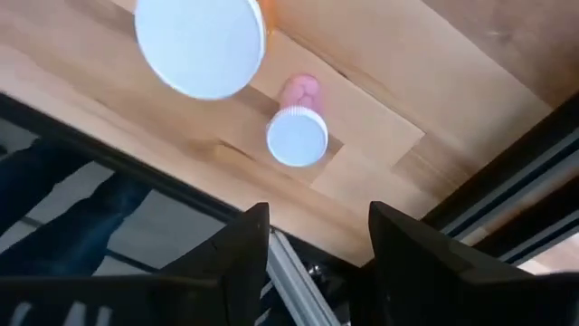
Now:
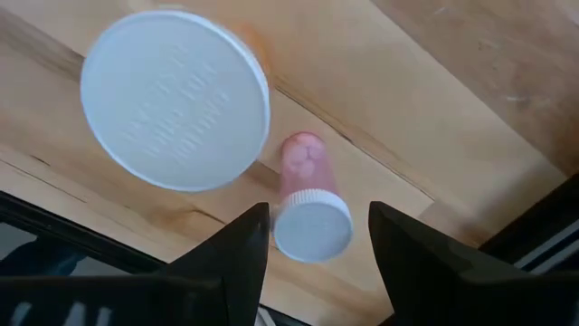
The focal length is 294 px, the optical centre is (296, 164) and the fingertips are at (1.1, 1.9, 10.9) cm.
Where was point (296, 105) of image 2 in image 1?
[299, 47]
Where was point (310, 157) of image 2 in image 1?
[306, 93]
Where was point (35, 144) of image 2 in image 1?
[98, 87]
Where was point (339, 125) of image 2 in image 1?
[337, 63]
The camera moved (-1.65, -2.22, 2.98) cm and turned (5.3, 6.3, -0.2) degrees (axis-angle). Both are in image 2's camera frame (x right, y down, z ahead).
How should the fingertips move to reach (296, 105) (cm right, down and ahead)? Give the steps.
In image 1: (299, 47)
Lens distortion: small
Corrected for the turn = (299, 47) rotated by (-5.3, -6.3, 0.2) degrees = (267, 77)
Shift in x = 267 - 296 = -29 px
Pixels from centre = 267 - 296 = -29 px
Depth = (focal length * move right - pixels from centre * move ahead) / shift = (294 * (-1.65) - (-29) * 2.98) / (-29) = (-485.1 - (-86.42)) / (-29) = -398.68 / (-29) = 13.7 cm
Right of the camera = (x - centre x) * depth / focal length = (296 - 296) * 13.7 / 294 = 0.0 cm
Down from the camera = (y - centre y) * depth / focal length = (105 - 164) * 13.7 / 294 = -2.7 cm
Offset = (right, down, depth) - fingertips = (0.0, -2.7, 13.7) - (1.1, 1.9, 10.9) = (-1.1, -4.6, 2.8) cm
Between the fingers? no
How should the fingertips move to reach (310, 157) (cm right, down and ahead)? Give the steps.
In image 1: (306, 93)
Lens distortion: small
Corrected for the turn = (306, 93) rotated by (-5.3, -6.3, 0.2) degrees = (274, 121)
Shift in x = 274 - 310 = -36 px
Pixels from centre = 274 - 296 = -22 px
Depth = (focal length * move right - pixels from centre * move ahead) / shift = (294 * (-1.65) - (-22) * 2.98) / (-36) = (-485.1 - (-65.56)) / (-36) = -419.54 / (-36) = 11.7 cm
Right of the camera = (x - centre x) * depth / focal length = (310 - 296) * 11.7 / 294 = 0.6 cm
Down from the camera = (y - centre y) * depth / focal length = (157 - 164) * 11.7 / 294 = -0.3 cm
Offset = (right, down, depth) - fingertips = (0.6, -0.3, 11.7) - (1.1, 1.9, 10.9) = (-0.5, -2.2, 0.8) cm
Between the fingers? maybe
